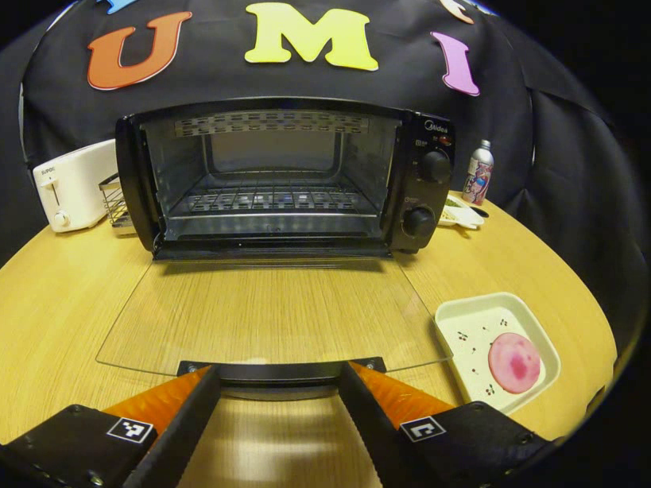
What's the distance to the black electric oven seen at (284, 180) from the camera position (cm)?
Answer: I'd say 41.6cm.
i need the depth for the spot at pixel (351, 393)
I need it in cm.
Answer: Maybe 11.7cm.
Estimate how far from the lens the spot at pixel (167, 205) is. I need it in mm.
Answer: Looks like 241mm.
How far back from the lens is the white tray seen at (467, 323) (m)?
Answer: I'd estimate 0.216m.
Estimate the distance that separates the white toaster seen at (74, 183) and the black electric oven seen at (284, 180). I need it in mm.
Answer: It comes to 362mm.
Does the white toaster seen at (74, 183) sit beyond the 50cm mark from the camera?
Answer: no
